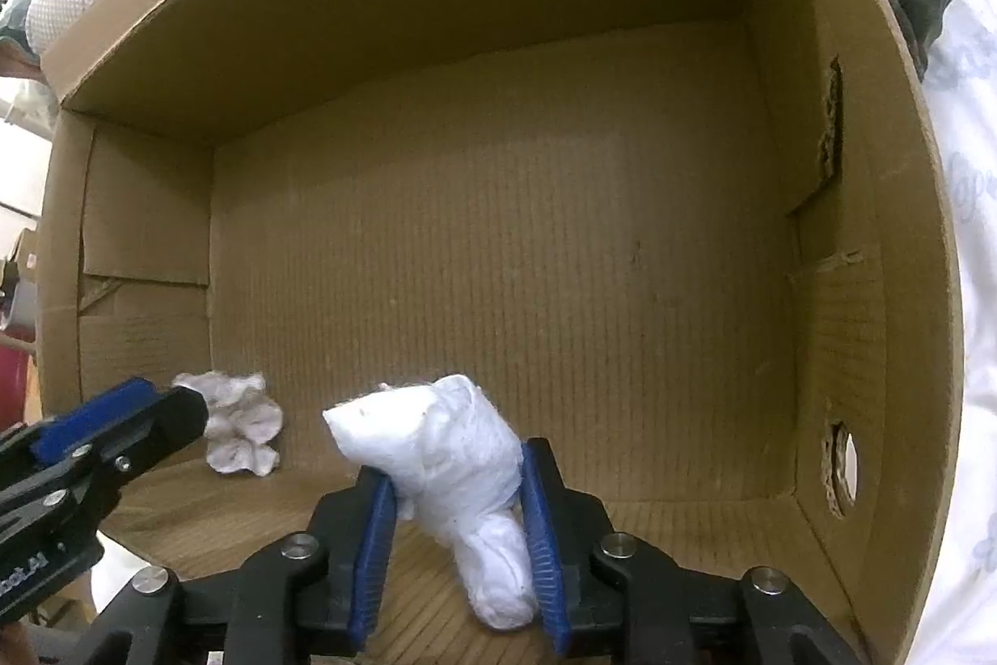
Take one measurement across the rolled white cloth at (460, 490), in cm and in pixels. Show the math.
Physical size ≈ 2.9 cm
Edges: (420, 523), (520, 441)
Size in the image = √((520 − 420)² + (523 − 441)²) = 129 px
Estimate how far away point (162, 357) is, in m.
0.22
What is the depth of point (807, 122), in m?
0.10
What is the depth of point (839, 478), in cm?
9.4
